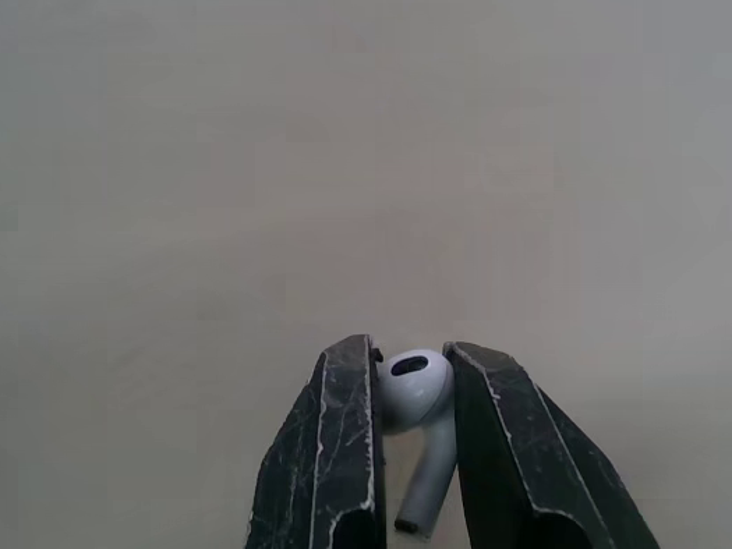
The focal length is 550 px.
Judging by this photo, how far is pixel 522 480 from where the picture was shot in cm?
6.1

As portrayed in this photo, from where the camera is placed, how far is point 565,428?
6.8 centimetres

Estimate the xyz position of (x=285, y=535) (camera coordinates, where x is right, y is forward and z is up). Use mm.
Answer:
(-9, 56, -28)

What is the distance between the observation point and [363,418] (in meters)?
0.069

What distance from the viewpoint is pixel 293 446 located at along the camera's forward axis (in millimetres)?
66

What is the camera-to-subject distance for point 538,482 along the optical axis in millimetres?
60

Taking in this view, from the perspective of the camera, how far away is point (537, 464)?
62 mm

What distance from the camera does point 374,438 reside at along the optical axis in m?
0.066

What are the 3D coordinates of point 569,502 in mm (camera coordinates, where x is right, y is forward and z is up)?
(22, 58, -25)

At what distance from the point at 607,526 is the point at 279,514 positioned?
36mm

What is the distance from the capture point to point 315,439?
6.6cm

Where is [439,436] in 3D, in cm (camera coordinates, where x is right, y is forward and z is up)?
(1.3, 9.1, -2.8)

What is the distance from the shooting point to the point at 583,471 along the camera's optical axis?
0.062 meters
